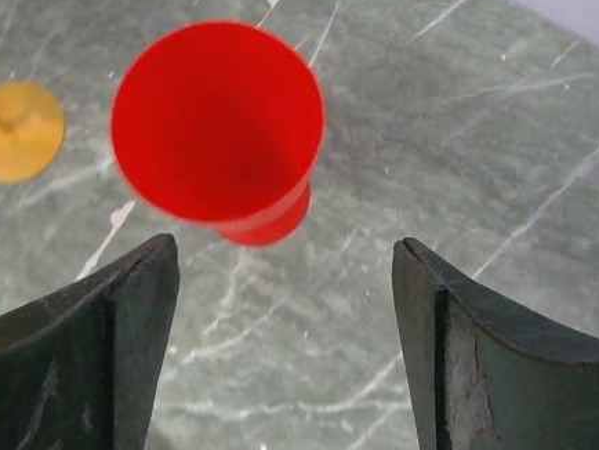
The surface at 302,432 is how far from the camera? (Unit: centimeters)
Around 35cm
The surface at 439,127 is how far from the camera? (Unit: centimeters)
Around 38cm
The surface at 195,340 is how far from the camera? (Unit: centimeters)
Around 36cm
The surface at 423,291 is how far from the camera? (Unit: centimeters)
Around 12cm
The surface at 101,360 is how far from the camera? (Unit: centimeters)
Around 9cm
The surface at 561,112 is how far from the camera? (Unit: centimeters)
Around 37cm
